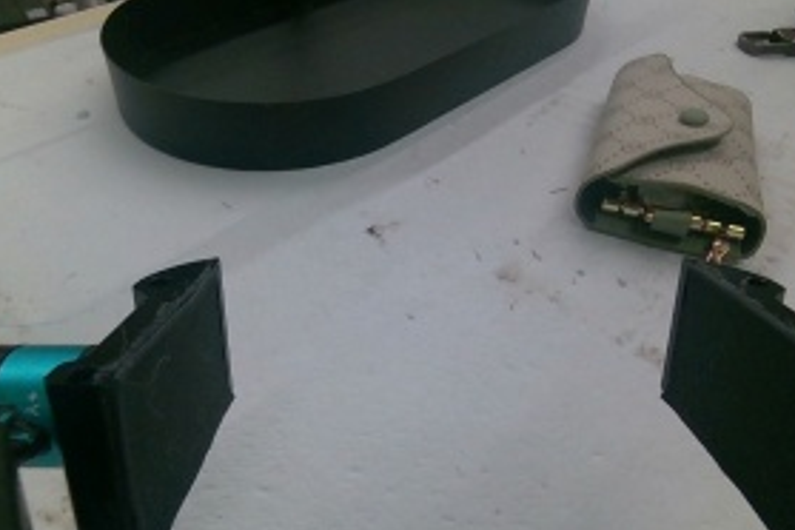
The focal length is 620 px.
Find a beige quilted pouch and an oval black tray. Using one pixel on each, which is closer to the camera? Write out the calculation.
Beige quilted pouch: pixel (668, 195), depth ≈ 21.6 cm
Oval black tray: pixel (289, 55), depth ≈ 32.9 cm
Comparison: 21.6 < 32.9
Closer to the camera: beige quilted pouch
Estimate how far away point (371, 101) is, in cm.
24.9
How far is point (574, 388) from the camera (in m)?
0.178
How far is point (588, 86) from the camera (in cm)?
32.0
